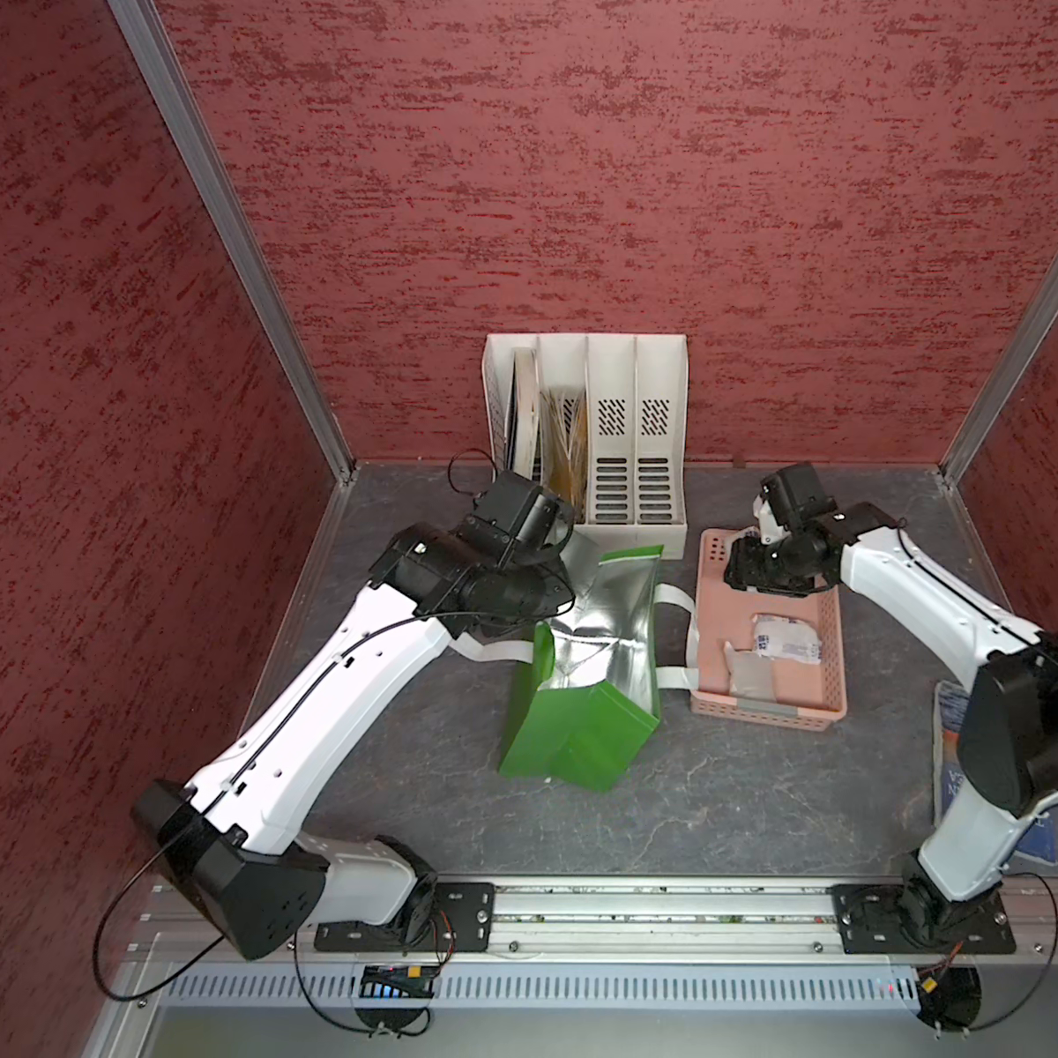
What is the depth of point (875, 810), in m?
0.840
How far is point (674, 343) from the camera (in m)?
1.047
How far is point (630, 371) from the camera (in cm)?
107.4
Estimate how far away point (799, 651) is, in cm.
95.5
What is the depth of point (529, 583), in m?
0.601
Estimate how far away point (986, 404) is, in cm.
112.1
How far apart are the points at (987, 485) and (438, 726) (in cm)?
103.4
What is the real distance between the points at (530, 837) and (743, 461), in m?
0.777
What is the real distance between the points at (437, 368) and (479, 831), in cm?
73.3
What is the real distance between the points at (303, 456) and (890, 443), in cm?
109.1
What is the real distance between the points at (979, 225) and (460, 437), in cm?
91.6
